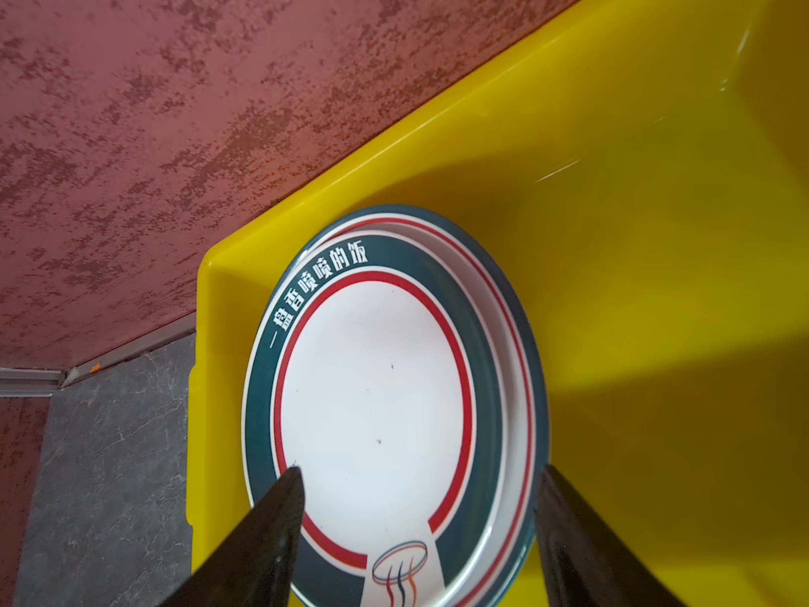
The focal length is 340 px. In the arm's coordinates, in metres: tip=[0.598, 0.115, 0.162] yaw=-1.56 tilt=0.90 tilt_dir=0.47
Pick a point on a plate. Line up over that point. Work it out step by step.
Plate: at (395, 397)
Going straight down, the gripper lands at: (476, 469)
Error right in the image ≈ -0.047 m
Error up in the image ≈ 0.028 m
Image right, in the arm's axes = (cos(yaw), sin(yaw)) = (cos(-1.56), sin(-1.56)) = (0.011, -1.000)
Image up, in the arm's axes = (-sin(yaw), cos(yaw)) = (1.000, 0.011)
Move = error right · image right + error up · image up = -0.047 · (0.011, -1.000) + 0.028 · (1.000, 0.011) = (0.027, 0.047) m
New position = tip + move = (0.598, 0.115) + (0.027, 0.047) = (0.625, 0.162) m
Length of the move = √(0.027² + 0.047²) = 0.054 m
Lined up before moving (within 0.02 m)? 0.054 ≥ 0.02, so no
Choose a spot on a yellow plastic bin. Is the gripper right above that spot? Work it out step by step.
Yellow plastic bin: at (668, 159)
Going straight down, the gripper lands at: (476, 469)
Error right in the image ≈ 0.100 m
Error up in the image ≈ 0.155 m
Image right, in the arm's axes = (cos(yaw), sin(yaw)) = (cos(-1.56), sin(-1.56)) = (0.011, -1.000)
Image up, in the arm's axes = (-sin(yaw), cos(yaw)) = (1.000, 0.011)
Move = error right · image right + error up · image up = 0.100 · (0.011, -1.000) + 0.155 · (1.000, 0.011) = (0.156, -0.098) m
New position = tip + move = (0.598, 0.115) + (0.156, -0.098) = (0.754, 0.017) m
Length of the move = √(0.156² + (-0.098)²) = 0.184 m
Lined up (within 0.02 m)? 0.184 ≥ 0.02, so no
